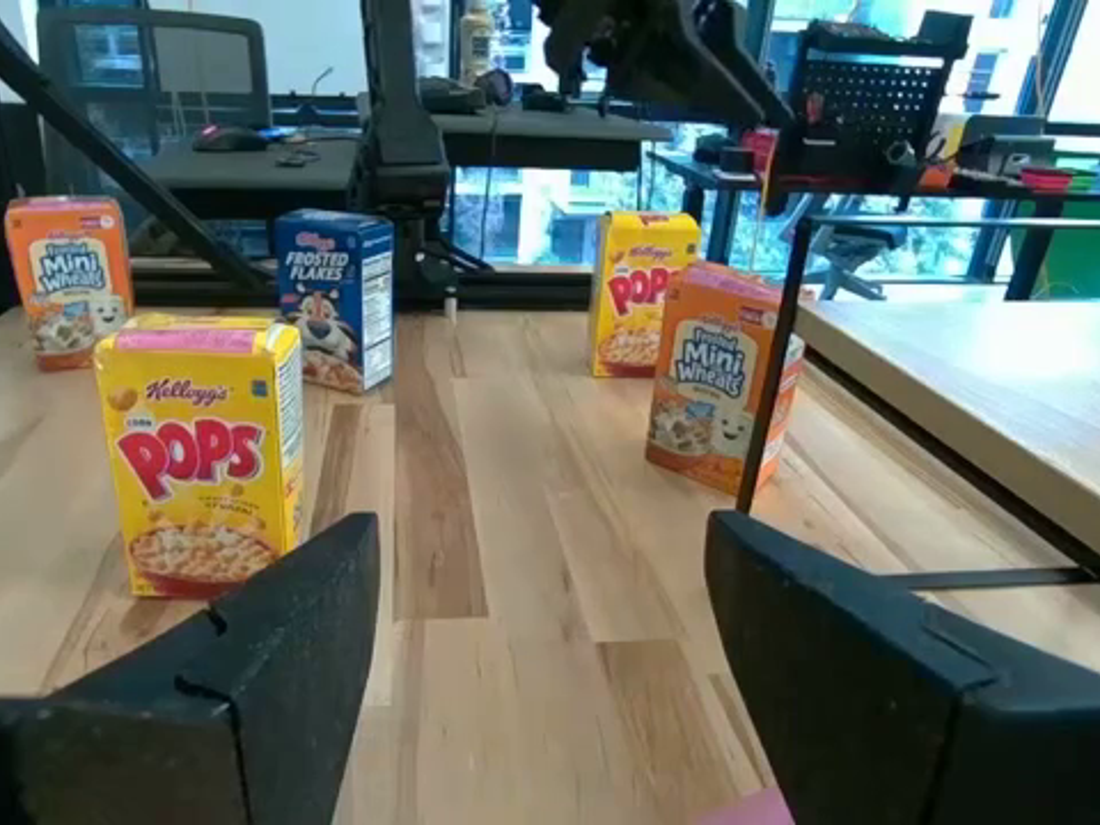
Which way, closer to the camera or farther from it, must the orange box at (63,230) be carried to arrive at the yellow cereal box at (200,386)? Closer
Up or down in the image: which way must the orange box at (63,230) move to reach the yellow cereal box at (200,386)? Down
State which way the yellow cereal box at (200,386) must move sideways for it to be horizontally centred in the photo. Right
